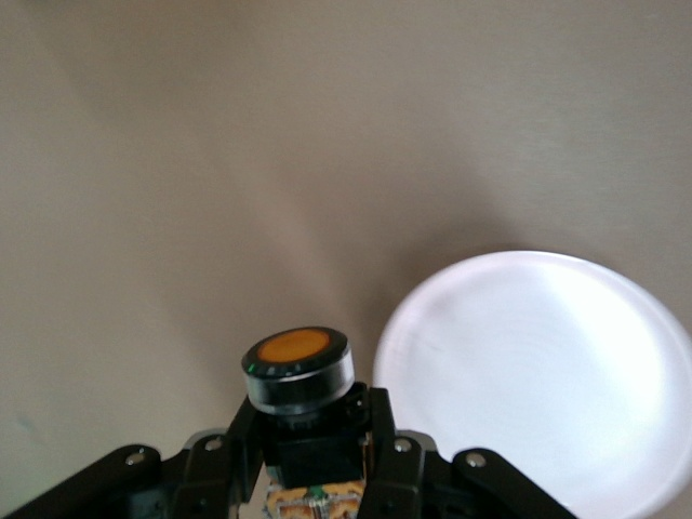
Input: Is the gap between the camera and the point at column 383, row 323 smaller than 6 inches?
Output: no
Input: So how far away from us is the point at column 296, row 145 in this picture (inches)? Digits only.
Output: 11.7
Input: How far is the point at column 467, row 101 away from the point at column 311, row 322 (inches)? Digits only.
Output: 7.3
Input: Give me the range from the camera to the point at column 507, row 162. I need it in inches. Digits only.
Output: 10.0
Input: Estimate the true distance between the point at column 225, row 79 and the point at column 530, row 23. I need it in inches. Digits only.
Output: 8.2
Input: Need to know the nearer one: the point at column 530, row 23 or the point at column 225, row 79.
Output: point at column 530, row 23
